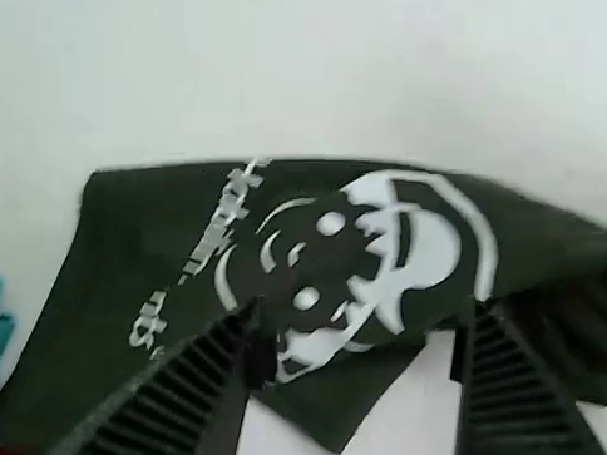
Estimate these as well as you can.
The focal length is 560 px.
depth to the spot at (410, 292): 0.279 meters
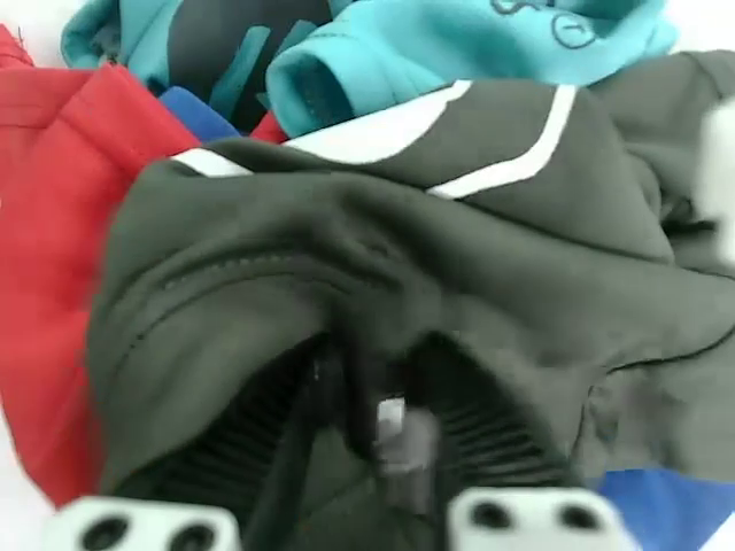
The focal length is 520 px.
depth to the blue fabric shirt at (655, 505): 0.185 meters
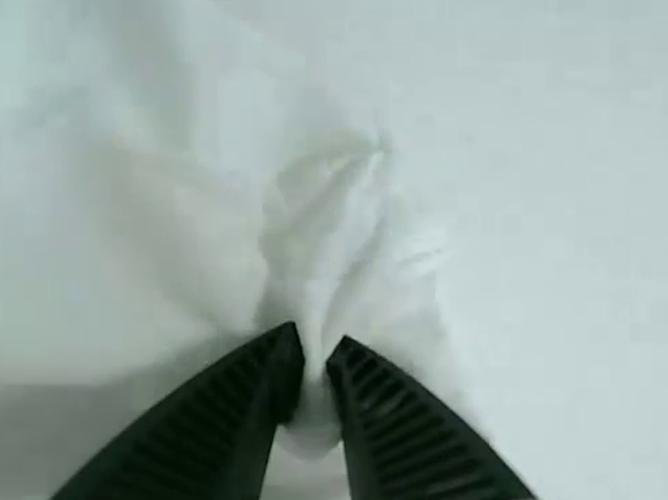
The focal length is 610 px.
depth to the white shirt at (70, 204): 0.138 meters
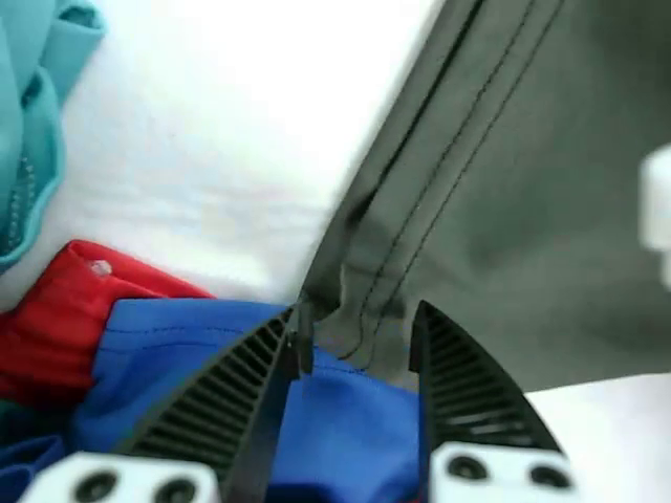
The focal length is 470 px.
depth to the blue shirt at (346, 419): 0.150 meters
